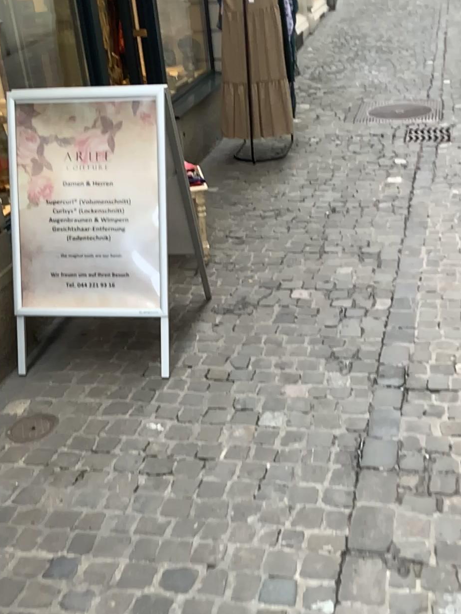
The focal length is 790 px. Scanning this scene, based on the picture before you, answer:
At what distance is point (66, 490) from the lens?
2595 millimetres

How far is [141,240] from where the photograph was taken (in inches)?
127

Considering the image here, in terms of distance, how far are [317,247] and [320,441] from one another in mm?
1868

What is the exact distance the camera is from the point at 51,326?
3.55 metres

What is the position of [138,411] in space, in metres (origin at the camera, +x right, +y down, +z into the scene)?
(-0.35, 0.40, 3.02)

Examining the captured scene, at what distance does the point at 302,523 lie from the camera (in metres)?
2.34

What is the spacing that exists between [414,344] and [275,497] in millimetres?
1147

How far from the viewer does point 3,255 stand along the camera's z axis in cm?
331

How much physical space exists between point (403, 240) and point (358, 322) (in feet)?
3.35

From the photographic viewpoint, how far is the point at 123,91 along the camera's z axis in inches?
128

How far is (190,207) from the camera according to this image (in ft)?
12.7

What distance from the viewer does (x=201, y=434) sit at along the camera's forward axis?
284 centimetres

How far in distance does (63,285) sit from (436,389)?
5.12ft

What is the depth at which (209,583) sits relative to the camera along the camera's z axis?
2.15 metres

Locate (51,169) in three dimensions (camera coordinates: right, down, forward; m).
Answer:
(-0.72, -0.56, 3.27)

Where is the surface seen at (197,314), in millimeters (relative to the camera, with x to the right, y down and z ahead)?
(-154, 38, 3766)
